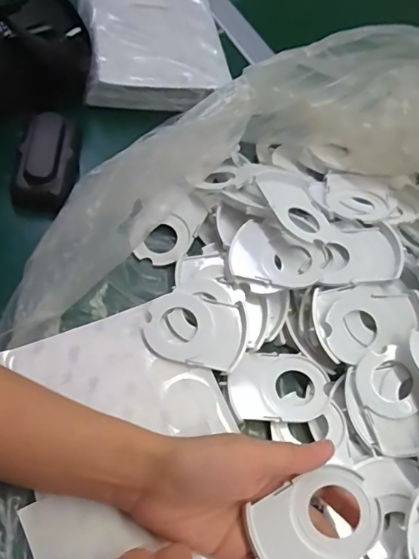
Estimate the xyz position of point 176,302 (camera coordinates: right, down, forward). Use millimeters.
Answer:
(-26, 19, 360)

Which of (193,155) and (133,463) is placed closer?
(133,463)

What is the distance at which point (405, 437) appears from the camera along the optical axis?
32.1 centimetres

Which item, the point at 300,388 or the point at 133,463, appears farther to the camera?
the point at 300,388

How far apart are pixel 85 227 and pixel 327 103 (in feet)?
0.80

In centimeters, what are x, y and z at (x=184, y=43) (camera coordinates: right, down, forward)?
(-2.9, -25.7, 53.5)

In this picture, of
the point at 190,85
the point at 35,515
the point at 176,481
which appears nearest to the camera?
the point at 176,481

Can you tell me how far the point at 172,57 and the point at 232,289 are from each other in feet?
0.97

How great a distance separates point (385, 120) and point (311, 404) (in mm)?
243

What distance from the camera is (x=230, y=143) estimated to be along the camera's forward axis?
0.42 metres

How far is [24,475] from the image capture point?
0.26 metres

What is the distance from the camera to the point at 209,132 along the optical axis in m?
0.40

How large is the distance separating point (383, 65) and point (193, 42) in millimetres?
220

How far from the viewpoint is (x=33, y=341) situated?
0.34m

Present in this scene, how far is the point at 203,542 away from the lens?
0.861ft

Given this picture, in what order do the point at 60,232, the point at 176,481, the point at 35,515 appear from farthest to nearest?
the point at 60,232 → the point at 35,515 → the point at 176,481

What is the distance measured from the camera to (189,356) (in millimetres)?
342

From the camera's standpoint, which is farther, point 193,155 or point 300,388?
point 193,155

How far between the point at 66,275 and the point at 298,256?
0.18 m

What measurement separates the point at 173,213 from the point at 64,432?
0.21m

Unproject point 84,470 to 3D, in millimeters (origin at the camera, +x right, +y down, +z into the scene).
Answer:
(-74, 113, 257)

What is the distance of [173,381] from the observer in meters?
0.33

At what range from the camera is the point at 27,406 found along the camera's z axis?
0.26 m
